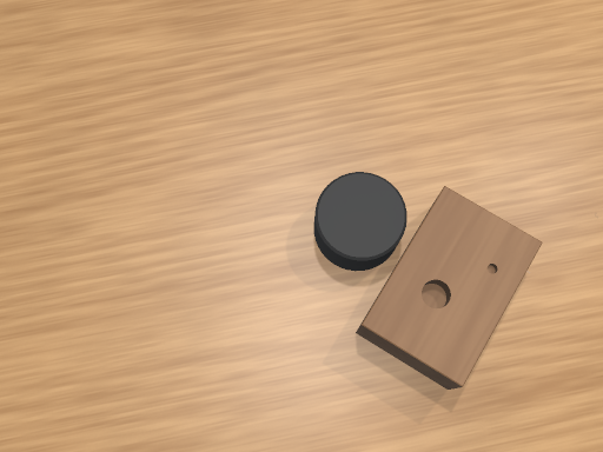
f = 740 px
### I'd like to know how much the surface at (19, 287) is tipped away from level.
0 deg

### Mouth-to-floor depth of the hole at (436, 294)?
0.4 inches

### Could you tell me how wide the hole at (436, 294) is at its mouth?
0.5 inches

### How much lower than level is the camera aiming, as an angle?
75 deg

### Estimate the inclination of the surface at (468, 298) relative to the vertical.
90 deg

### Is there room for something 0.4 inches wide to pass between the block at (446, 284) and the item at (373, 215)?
No

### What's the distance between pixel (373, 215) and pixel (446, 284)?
1.9 inches

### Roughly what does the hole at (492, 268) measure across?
0.2 inches

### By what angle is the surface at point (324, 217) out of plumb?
89 deg

